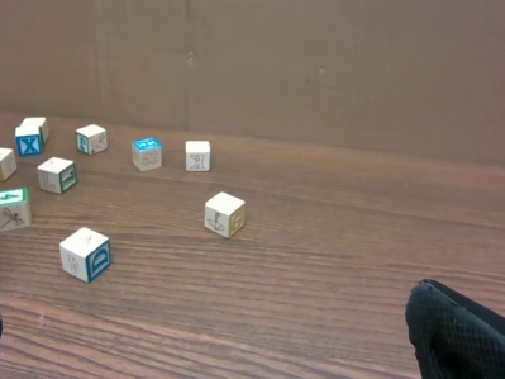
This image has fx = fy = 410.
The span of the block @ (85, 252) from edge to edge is 45 millimeters.
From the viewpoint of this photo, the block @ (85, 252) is 340 millimeters away.
